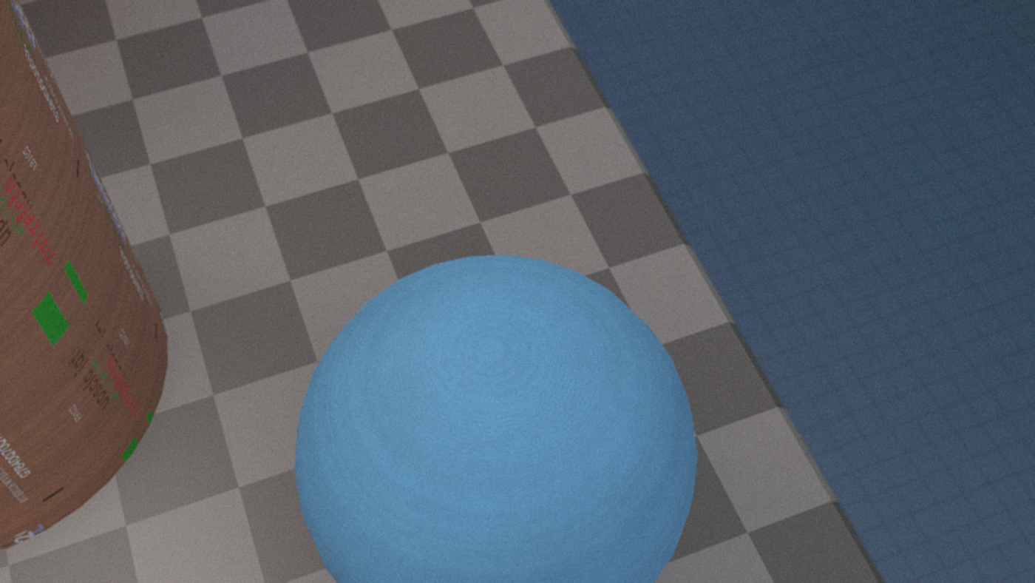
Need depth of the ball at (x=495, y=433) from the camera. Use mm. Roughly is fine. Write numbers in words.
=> one hundred sixty-nine millimetres
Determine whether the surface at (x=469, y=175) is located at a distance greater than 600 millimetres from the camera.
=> no
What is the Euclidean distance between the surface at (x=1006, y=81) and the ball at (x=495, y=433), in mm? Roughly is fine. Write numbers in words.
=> one thousand one hundred fifty millimetres
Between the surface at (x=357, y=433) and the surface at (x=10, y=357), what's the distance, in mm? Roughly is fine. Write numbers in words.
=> fifty-nine millimetres
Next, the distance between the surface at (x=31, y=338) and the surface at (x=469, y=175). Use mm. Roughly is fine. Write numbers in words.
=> one hundred sixteen millimetres
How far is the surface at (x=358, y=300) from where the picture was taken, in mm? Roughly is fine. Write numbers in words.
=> two hundred fifty-nine millimetres
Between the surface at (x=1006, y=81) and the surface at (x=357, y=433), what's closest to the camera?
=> the surface at (x=357, y=433)
